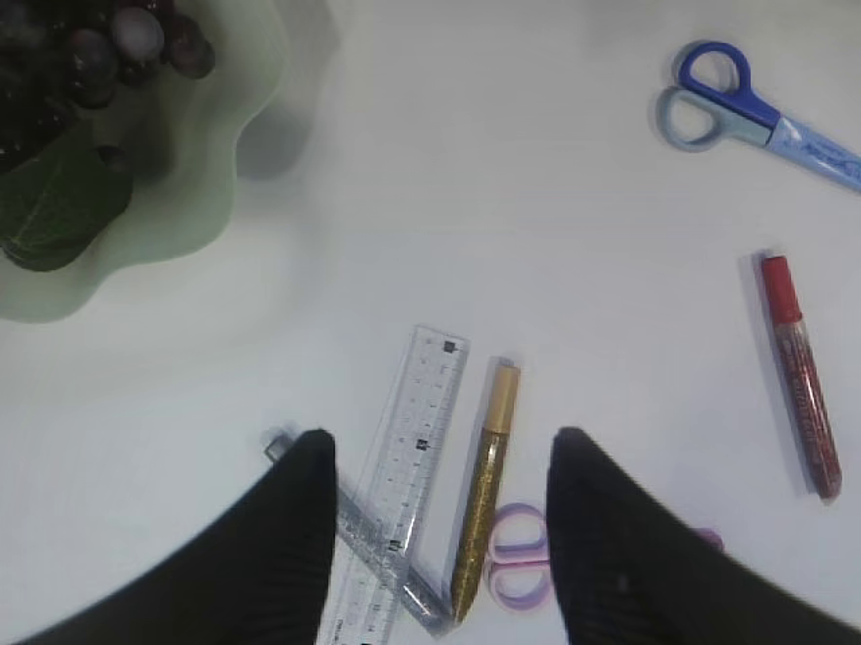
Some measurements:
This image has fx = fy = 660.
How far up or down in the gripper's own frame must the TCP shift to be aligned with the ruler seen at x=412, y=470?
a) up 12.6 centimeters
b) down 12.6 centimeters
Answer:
b
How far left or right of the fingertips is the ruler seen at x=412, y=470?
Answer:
left 1.3 centimeters
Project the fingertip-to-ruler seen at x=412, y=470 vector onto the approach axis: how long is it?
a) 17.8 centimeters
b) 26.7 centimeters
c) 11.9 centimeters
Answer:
a
